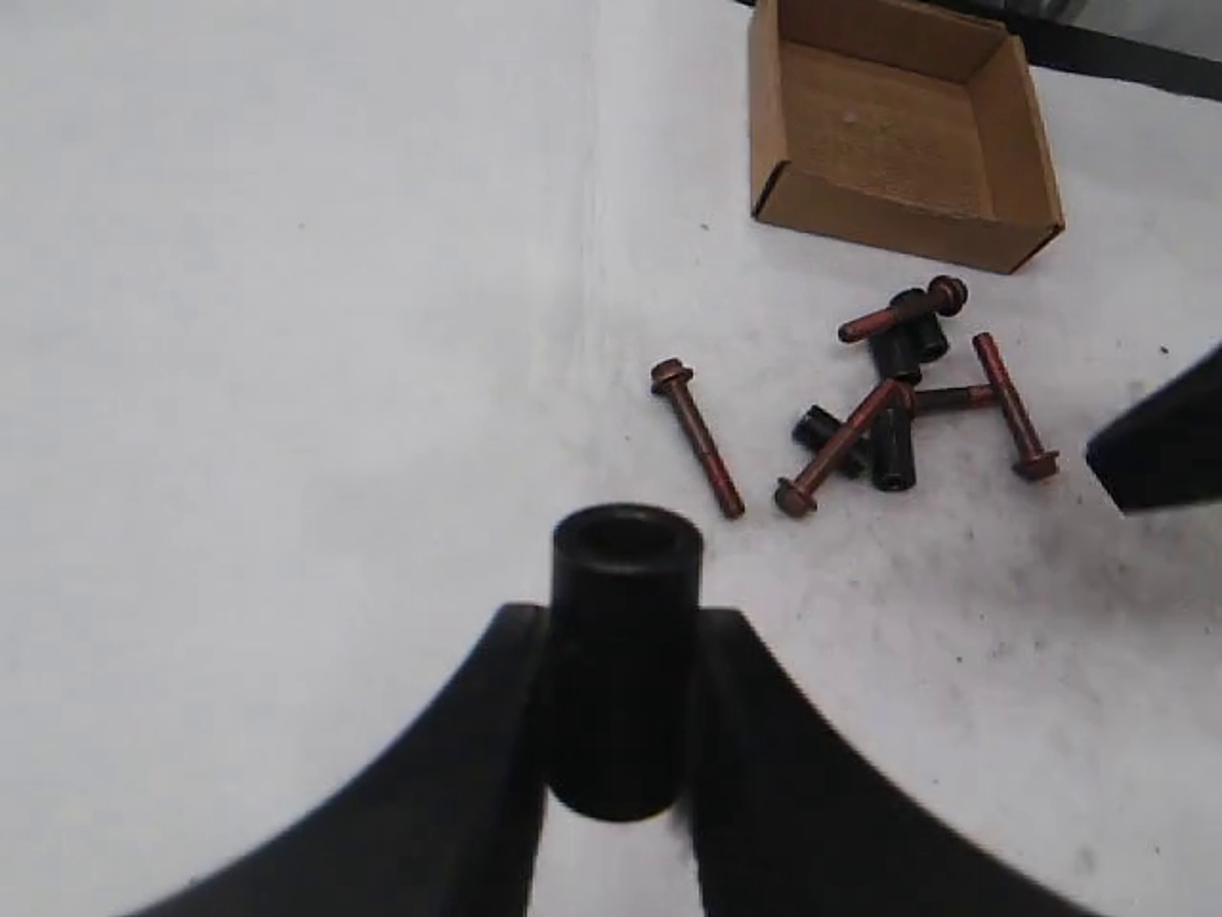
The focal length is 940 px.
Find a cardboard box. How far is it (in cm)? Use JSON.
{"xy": [898, 214], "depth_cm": 46.8}
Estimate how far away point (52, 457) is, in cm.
33.9
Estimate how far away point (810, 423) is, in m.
0.412
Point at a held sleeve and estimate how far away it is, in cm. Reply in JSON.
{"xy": [629, 575], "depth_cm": 10.3}
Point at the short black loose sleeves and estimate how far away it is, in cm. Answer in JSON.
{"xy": [896, 446], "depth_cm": 41.3}
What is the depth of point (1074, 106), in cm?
60.0
